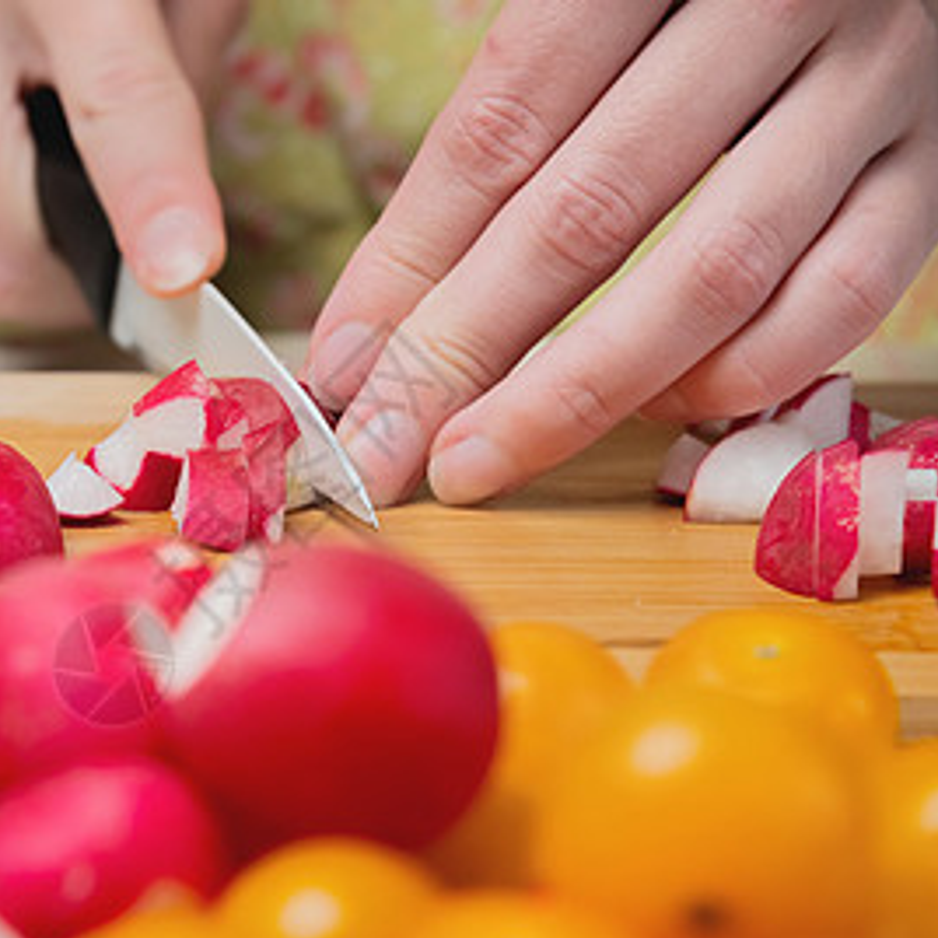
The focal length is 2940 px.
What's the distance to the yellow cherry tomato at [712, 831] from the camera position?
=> The distance between the lens and the yellow cherry tomato at [712, 831] is 247 millimeters.
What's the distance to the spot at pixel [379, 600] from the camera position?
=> From the lens, the spot at pixel [379, 600] is about 257 millimeters away.
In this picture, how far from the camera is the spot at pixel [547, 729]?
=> The camera sees the spot at pixel [547, 729] at a depth of 278 millimeters.
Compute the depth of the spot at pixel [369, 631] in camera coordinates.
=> From the look of it, the spot at pixel [369, 631] is 256 millimeters from the camera.
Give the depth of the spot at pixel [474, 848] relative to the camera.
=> From the lens, the spot at pixel [474, 848] is about 266 millimeters away.
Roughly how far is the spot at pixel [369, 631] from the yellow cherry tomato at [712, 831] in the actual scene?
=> Straight-line distance, the spot at pixel [369, 631] to the yellow cherry tomato at [712, 831]: 34 millimeters.
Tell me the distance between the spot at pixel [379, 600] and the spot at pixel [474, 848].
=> distance from the spot at pixel [379, 600] to the spot at pixel [474, 848] is roughly 26 millimeters
